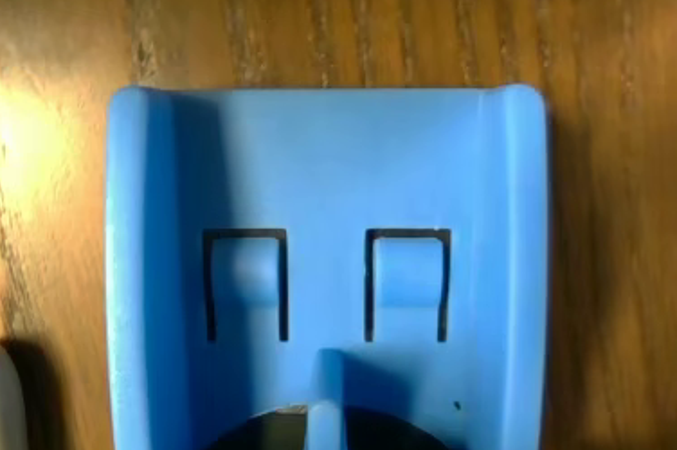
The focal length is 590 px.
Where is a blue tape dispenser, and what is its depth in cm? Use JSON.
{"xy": [326, 215], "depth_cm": 7.8}
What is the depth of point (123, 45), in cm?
8.4
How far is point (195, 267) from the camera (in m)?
0.079
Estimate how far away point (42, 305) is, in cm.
9.3
